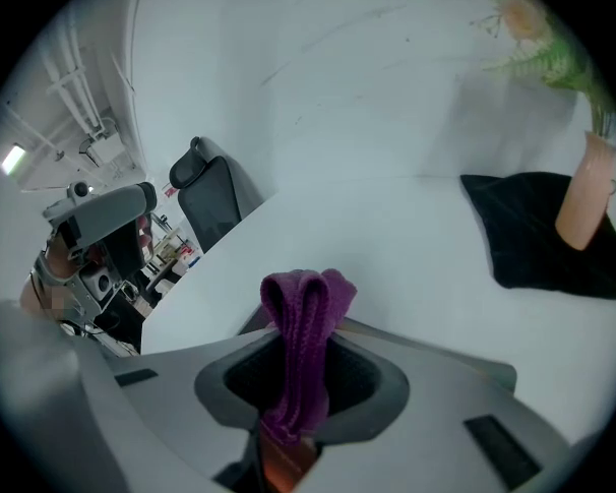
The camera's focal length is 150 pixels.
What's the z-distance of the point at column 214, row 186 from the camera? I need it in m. 0.611 m
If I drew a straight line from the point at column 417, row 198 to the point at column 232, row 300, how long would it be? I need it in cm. 32.9 cm
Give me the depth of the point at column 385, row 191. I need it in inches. 10.4 in
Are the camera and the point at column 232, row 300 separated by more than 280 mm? no
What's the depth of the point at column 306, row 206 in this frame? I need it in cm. 34.3 cm
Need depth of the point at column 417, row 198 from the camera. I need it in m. 0.214 m
